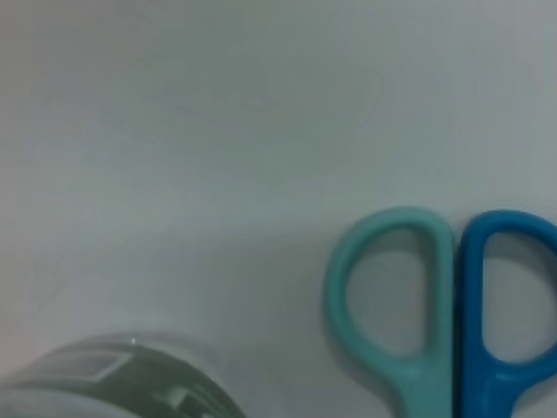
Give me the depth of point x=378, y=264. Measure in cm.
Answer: 19.2
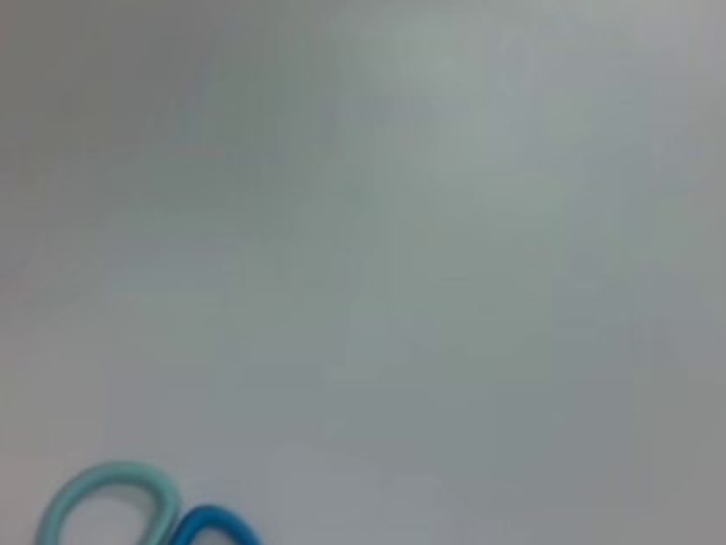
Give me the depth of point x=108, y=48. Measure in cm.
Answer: 28.0
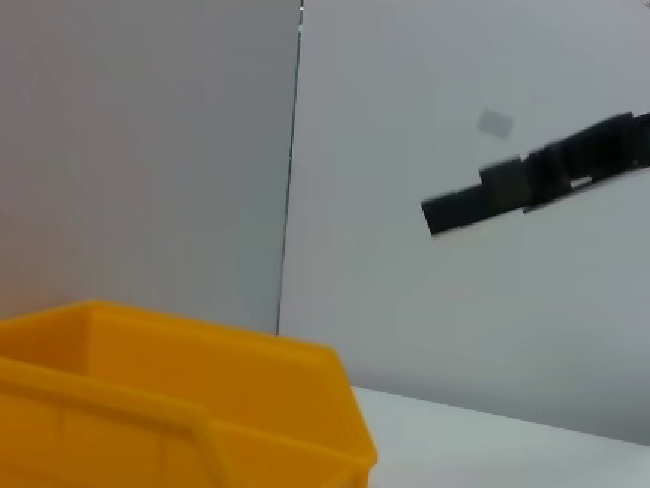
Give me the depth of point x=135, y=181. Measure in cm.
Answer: 66.7
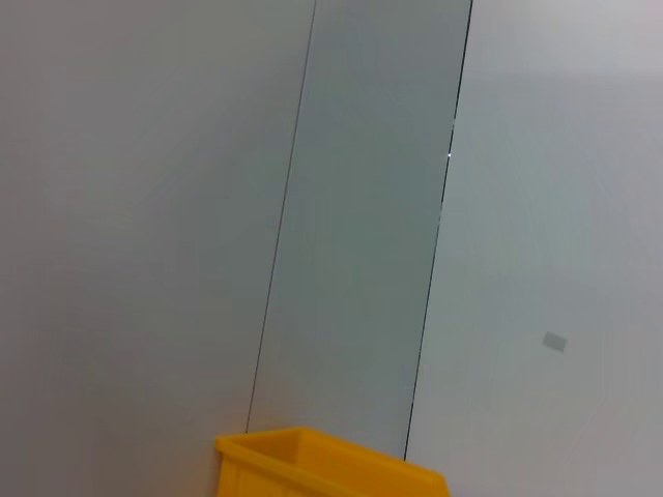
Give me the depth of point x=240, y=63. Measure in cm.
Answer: 61.2
